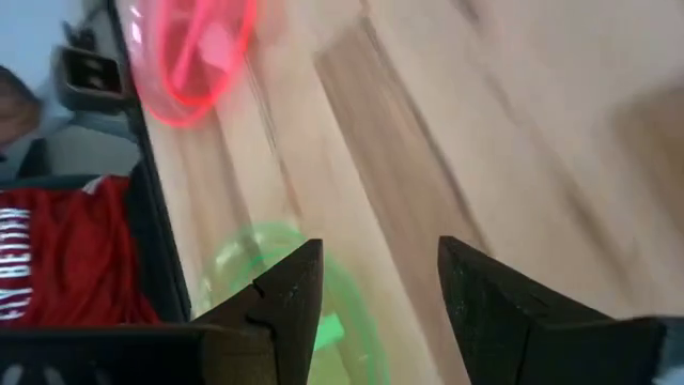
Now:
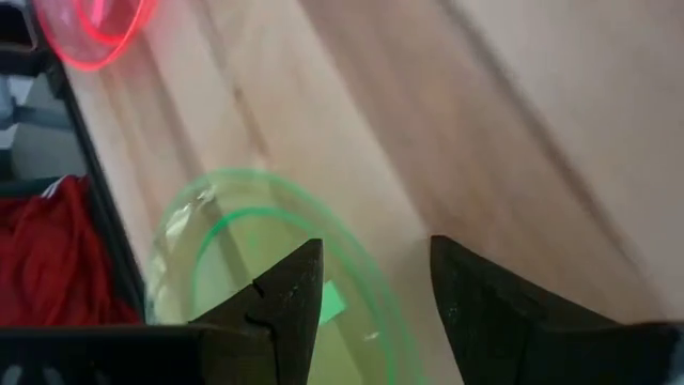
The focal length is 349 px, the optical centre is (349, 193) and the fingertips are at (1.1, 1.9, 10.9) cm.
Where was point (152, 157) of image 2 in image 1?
[209, 199]
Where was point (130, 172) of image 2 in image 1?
[189, 207]
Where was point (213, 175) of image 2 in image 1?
[257, 224]
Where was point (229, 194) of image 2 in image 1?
[269, 242]
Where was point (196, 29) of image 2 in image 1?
[256, 112]
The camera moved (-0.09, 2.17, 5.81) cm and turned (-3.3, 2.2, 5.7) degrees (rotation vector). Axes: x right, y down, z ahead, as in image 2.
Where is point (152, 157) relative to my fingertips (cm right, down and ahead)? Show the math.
Match in image 1: (209, 199)
Lens distortion: small
Corrected for the turn = (209, 199) rotated by (3.3, -2.2, -5.7) degrees = (194, 194)
Parallax in x = 194 - 152 = 42 px
Pixels from centre = 194 - 349 = -155 px
Depth = (focal length * move right - pixels from centre * move ahead) / parallax = (349 * (-0.09) - (-155) * 5.81) / 42 = (-31.41 - (-900.55)) / 42 = 869.14 / 42 = 20.7 cm
Right of the camera = (x - centre x) * depth / focal length = (152 - 349) * 20.7 / 349 = -11.7 cm
Down from the camera = (y - centre y) * depth / focal length = (157 - 193) * 20.7 / 349 = -2.1 cm
Offset = (right, down, depth) - fingertips = (-11.7, -2.1, 20.7) - (1.1, 1.9, 10.9) = (-12.8, -4.0, 9.8) cm
Would the fingertips close on that exact spot? no
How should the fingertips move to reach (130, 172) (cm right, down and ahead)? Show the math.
Match in image 1: (189, 207)
Lens distortion: small
Corrected for the turn = (189, 207) rotated by (3.3, -2.2, -5.7) degrees = (174, 204)
Parallax in x = 174 - 130 = 44 px
Pixels from centre = 174 - 349 = -175 px
Depth = (focal length * move right - pixels from centre * move ahead) / parallax = (349 * (-0.09) - (-175) * 5.81) / 44 = (-31.41 - (-1016.75)) / 44 = 985.34 / 44 = 22.4 cm
Right of the camera: about -14.2 cm
Down from the camera: about -1.3 cm
Offset = (right, down, depth) - fingertips = (-14.2, -1.3, 22.4) - (1.1, 1.9, 10.9) = (-15.3, -3.2, 11.5) cm
Would the fingertips close on that exact spot? no
